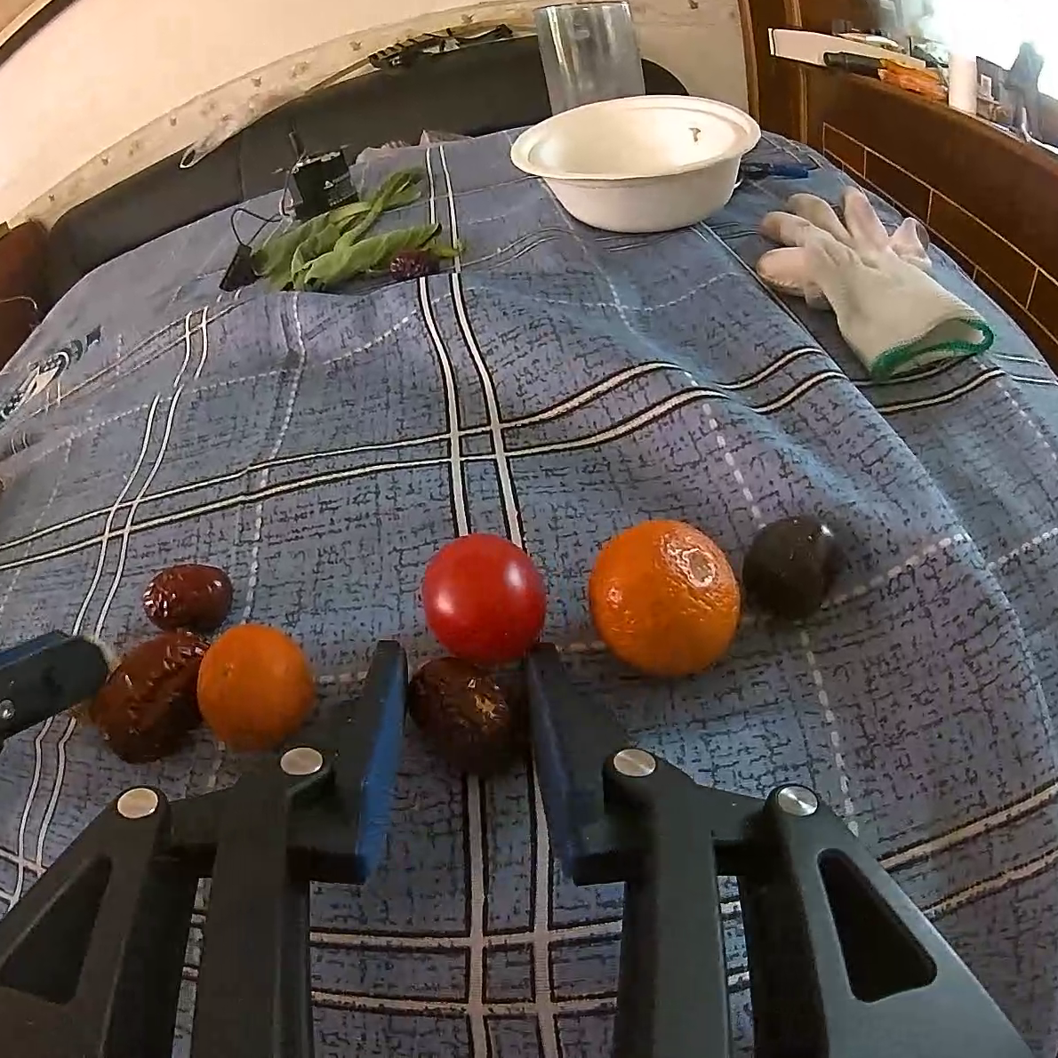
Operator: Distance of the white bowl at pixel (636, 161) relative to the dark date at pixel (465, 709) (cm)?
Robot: 35.4 cm.
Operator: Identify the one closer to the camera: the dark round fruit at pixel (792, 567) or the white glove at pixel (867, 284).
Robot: The dark round fruit.
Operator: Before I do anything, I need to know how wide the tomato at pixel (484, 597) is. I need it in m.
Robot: 0.028 m.
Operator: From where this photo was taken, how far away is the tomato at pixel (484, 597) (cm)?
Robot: 11.6 cm.
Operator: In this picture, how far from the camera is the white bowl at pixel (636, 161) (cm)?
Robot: 29.6 cm.
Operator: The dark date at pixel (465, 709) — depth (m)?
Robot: 0.110 m.
